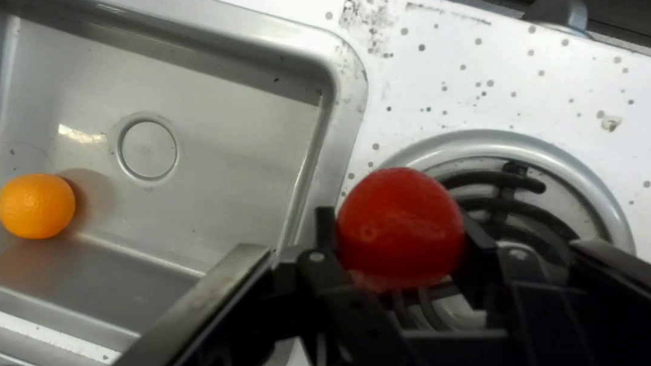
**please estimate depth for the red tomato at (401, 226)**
132 millimeters, roughly.

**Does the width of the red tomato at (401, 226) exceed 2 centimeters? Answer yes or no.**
yes

